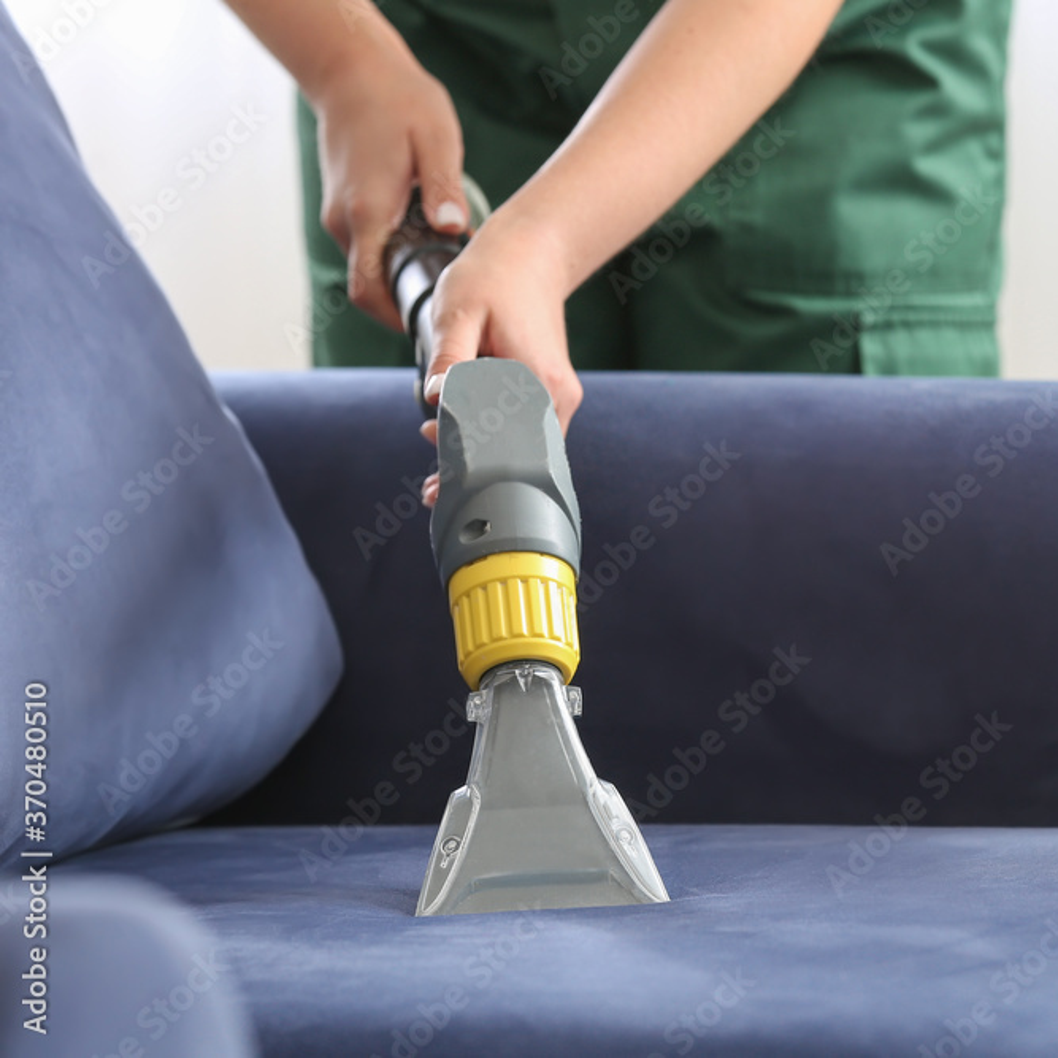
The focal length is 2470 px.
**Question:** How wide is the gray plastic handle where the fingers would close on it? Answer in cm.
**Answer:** 5.8 centimeters

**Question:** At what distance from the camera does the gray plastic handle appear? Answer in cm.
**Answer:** 113.0 centimeters

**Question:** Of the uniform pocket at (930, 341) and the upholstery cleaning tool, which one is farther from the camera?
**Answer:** The uniform pocket

